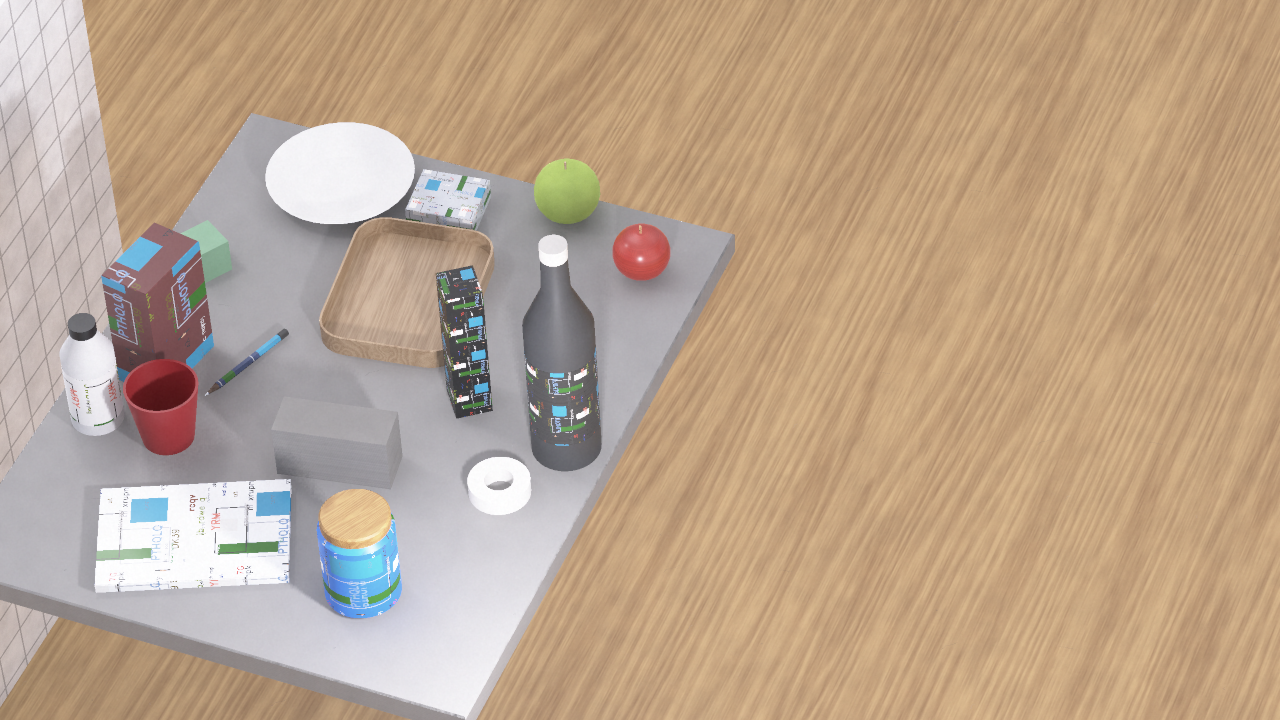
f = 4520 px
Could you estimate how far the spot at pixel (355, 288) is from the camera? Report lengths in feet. 16.6
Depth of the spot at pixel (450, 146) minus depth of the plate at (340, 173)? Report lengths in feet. 3.4
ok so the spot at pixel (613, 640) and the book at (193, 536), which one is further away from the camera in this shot spot at pixel (613, 640)
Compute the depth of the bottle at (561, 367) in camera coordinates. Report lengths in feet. 15.5
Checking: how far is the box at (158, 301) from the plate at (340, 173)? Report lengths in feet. 1.3
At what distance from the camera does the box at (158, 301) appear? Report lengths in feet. 15.9
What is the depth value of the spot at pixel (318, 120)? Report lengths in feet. 20.6
